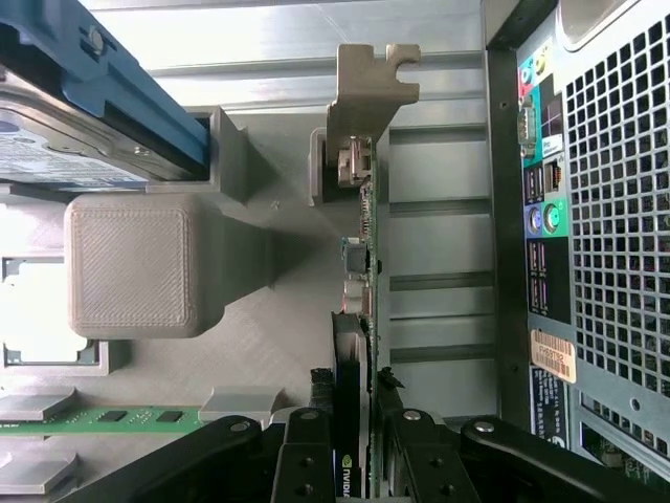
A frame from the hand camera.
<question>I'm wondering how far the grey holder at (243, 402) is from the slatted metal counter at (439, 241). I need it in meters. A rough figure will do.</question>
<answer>0.13 m</answer>
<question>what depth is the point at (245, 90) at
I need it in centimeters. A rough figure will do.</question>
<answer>23 cm</answer>
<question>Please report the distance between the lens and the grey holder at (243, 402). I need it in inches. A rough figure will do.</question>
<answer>8 in</answer>
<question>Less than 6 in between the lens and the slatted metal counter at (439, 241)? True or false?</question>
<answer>false</answer>
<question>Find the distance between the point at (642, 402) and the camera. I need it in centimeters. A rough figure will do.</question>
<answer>13 cm</answer>
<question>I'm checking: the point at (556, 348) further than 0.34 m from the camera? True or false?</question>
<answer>false</answer>
